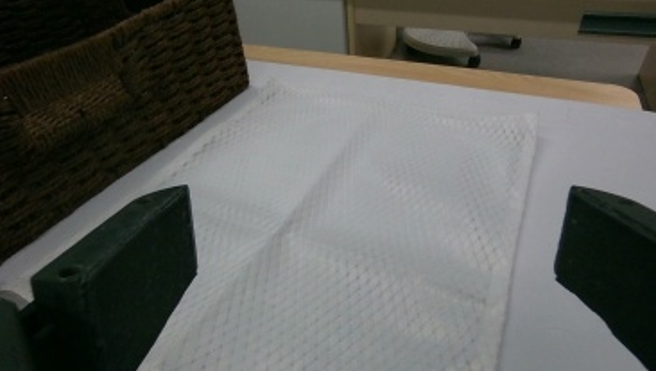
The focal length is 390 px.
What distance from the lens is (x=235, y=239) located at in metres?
0.27

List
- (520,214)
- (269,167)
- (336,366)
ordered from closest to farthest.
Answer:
(336,366)
(520,214)
(269,167)

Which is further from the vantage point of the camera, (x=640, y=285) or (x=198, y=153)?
(x=198, y=153)

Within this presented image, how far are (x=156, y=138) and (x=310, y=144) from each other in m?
0.14

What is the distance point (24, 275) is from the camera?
26.2cm

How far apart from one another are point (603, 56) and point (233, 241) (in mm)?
2162

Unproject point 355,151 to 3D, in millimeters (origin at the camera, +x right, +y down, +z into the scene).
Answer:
(24, -30, 336)

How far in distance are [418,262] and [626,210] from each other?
170mm

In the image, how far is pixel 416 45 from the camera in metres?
1.88

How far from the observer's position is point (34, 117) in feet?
0.86

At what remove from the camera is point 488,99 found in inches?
15.15

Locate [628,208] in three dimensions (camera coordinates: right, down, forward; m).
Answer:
(0.062, 0.005, 0.078)

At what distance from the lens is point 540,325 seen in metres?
0.20

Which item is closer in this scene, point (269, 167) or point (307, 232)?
point (307, 232)

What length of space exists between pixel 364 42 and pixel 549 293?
5.123ft

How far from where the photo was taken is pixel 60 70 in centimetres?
26.3

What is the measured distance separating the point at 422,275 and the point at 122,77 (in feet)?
0.89

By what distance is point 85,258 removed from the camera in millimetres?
64

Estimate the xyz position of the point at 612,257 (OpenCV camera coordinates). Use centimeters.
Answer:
(5.8, 1.5, 7.7)

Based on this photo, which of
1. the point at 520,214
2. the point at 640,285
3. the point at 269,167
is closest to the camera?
the point at 640,285

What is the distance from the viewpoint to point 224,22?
0.39 meters

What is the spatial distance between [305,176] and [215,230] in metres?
0.08

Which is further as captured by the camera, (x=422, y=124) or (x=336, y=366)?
(x=422, y=124)
